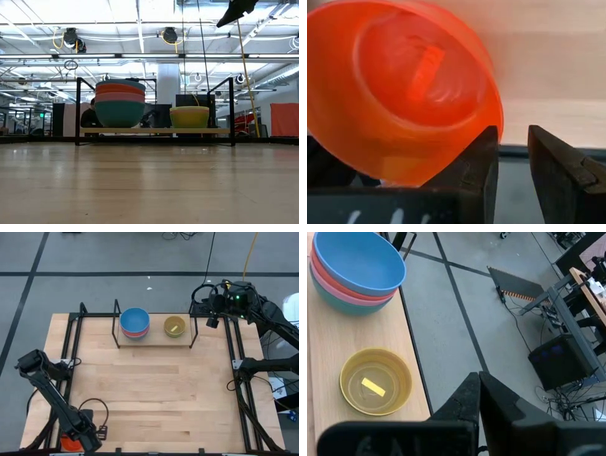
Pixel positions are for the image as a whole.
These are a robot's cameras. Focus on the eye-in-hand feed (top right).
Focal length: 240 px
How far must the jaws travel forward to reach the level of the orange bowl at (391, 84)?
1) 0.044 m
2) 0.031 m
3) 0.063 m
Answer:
3
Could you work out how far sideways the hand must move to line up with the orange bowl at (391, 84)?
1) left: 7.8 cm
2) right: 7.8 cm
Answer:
1
